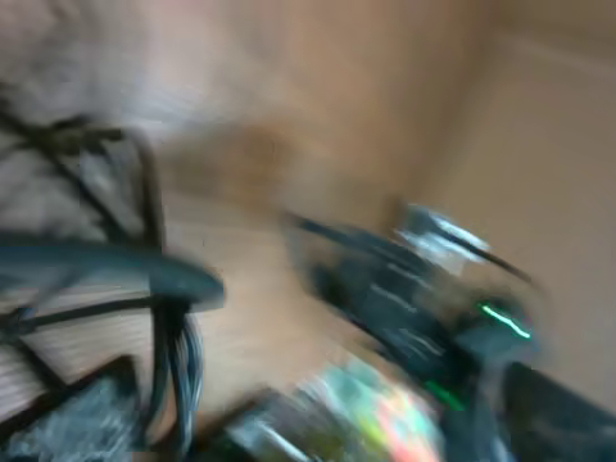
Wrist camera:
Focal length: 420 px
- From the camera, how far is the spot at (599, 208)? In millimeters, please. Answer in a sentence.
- Along the camera's viewing axis, the spot at (599, 208) is 743 millimeters out.
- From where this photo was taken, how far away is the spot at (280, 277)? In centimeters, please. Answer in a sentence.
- In camera coordinates, the spot at (280, 277) has a depth of 42.8 centimeters.
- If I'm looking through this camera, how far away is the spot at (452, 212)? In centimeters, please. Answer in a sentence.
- The spot at (452, 212) lies at roughly 87.8 centimeters from the camera.
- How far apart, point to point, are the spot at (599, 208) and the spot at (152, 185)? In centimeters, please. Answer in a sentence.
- Going straight from the spot at (599, 208) to the spot at (152, 185) covers 80.3 centimeters.
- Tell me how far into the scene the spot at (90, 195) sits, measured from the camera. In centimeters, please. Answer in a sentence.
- The spot at (90, 195) is at a depth of 22.2 centimeters.
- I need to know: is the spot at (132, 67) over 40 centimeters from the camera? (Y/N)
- N
